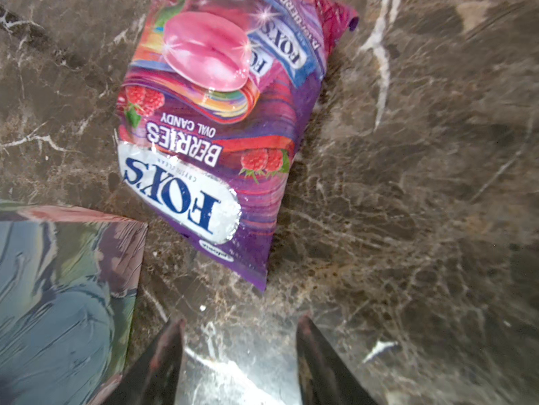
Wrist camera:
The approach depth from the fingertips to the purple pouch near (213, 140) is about 6 centimetres.
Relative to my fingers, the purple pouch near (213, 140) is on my left.
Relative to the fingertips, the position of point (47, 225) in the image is higher.
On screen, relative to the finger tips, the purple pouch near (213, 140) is higher.
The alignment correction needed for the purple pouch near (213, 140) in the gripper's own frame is 1 centimetre left and 6 centimetres up.
